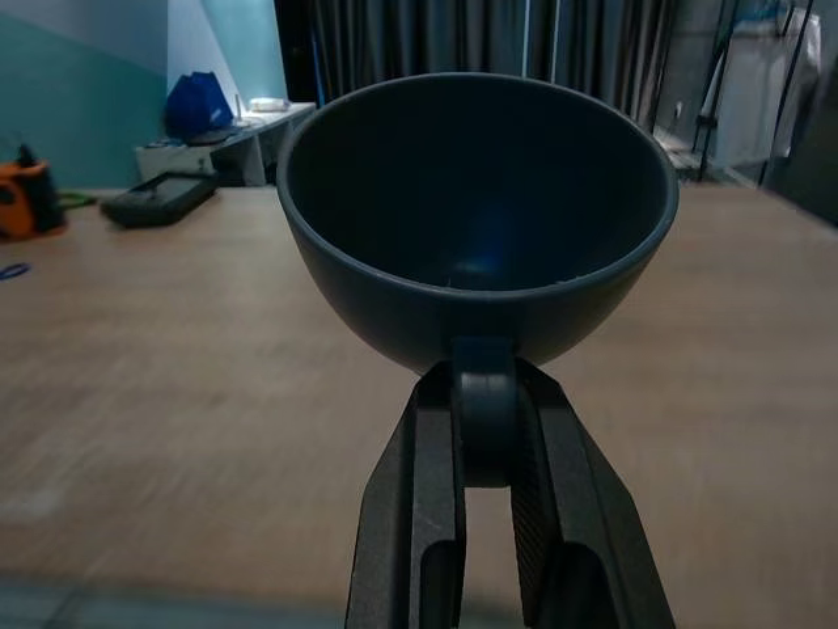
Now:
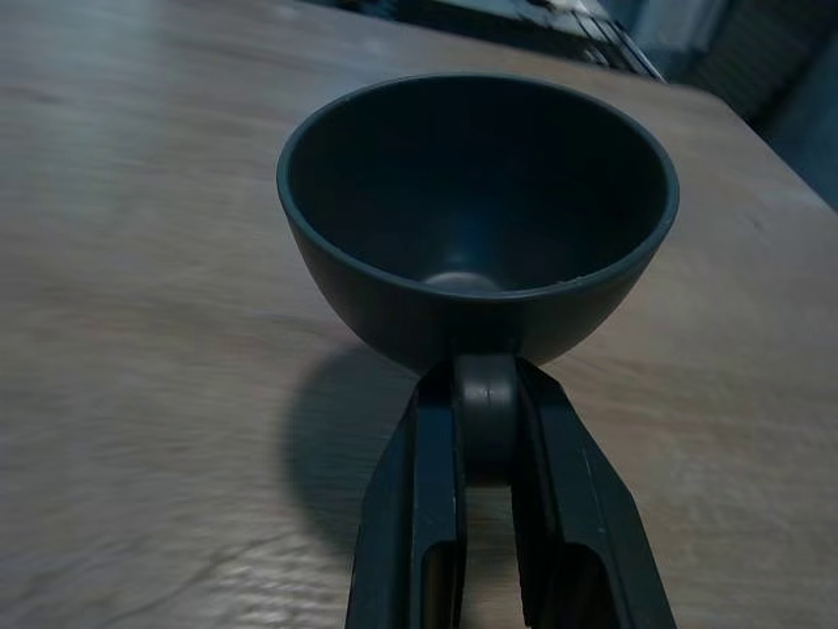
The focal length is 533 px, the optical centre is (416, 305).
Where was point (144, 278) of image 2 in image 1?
hidden
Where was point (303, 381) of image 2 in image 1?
hidden
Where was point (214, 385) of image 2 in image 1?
hidden
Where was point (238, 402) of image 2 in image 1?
hidden
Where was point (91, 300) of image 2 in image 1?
hidden
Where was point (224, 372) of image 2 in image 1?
hidden
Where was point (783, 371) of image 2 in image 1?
[806, 316]
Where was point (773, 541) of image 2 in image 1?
[789, 385]
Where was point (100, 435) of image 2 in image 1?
hidden
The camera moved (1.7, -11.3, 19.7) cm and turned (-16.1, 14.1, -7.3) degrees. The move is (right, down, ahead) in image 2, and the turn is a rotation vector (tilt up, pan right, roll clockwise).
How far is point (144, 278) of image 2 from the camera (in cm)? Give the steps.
In image 1: hidden, so can't triangulate
Depth by eye ~ 21.7 cm
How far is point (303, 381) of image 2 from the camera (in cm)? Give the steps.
In image 1: hidden, so can't triangulate
Depth by eye ~ 19.7 cm
